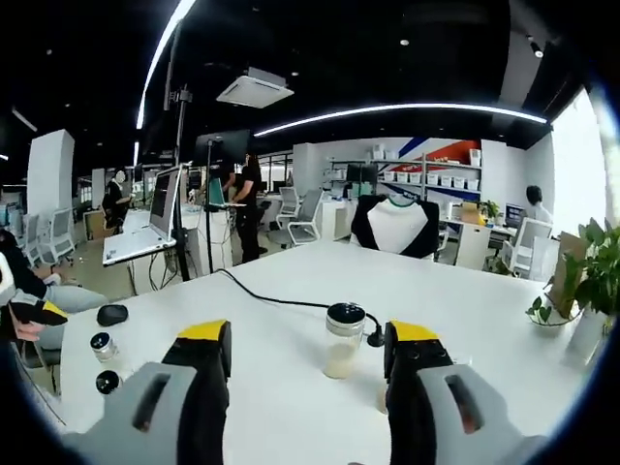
1. am i right that the point at (198,141) is further from camera than the pale-filled bottle near (344,340)
yep
2. Let me check the distance from the point at (248,252) to the pale-filled bottle near (344,340).
roughly 2.16 m
3. How far apart are the point at (253,232) and the point at (257,75) in real space, point to point?
roughly 2.12 m
4. Can you see whether the point at (167,350) or the point at (257,75) is farther from the camera?
the point at (257,75)
5. Can you tell if the point at (303,219) is closer to the camera than the point at (254,364)?
nope
